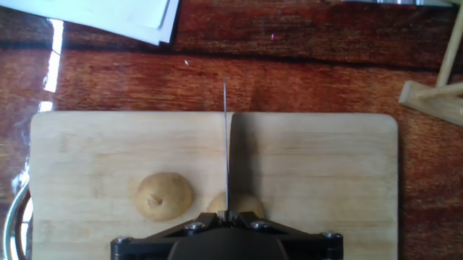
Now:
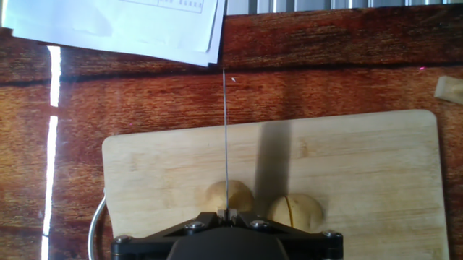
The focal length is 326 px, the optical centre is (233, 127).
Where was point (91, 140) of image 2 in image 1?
[22, 115]
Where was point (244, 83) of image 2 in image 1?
[197, 68]
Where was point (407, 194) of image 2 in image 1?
[359, 204]
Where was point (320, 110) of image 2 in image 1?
[277, 105]
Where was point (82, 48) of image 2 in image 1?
[23, 13]
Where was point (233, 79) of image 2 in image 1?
[186, 62]
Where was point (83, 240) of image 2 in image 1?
[3, 225]
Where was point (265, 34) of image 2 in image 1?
[225, 17]
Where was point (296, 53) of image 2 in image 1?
[257, 41]
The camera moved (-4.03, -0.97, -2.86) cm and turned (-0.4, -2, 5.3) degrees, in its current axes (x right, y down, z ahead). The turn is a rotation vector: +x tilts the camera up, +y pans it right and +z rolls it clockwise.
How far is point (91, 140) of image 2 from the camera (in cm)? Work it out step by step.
Match in image 1: (22, 115)
Lens distortion: small
Corrected for the turn = (22, 115) rotated by (0.4, 2, -5.3) degrees = (37, 132)
Shift in x = 37 − 91 = -54 px
Pixels from centre = 37 − 233 = -196 px
Depth = (focal length × move right − pixels from centre × move ahead) / shift = (326 × (-4.03) − (-196) × (-2.86)) / (-54) = (-1313.78 − 560.56) / (-54) = -1874.34 / (-54) = 34.7 cm
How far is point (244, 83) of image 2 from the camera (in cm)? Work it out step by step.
Match in image 1: (197, 68)
Lens distortion: small
Corrected for the turn = (197, 68) rotated by (0.4, 2, -5.3) degrees = (203, 69)
Shift in x = 203 − 244 = -41 px
Pixels from centre = 203 − 233 = -30 px
Depth = (focal length × move right − pixels from centre × move ahead) / shift = (326 × (-4.03) − (-30) × (-2.86)) / (-41) = (-1313.78 − 85.8) / (-41) = -1399.58 / (-41) = 34.1 cm
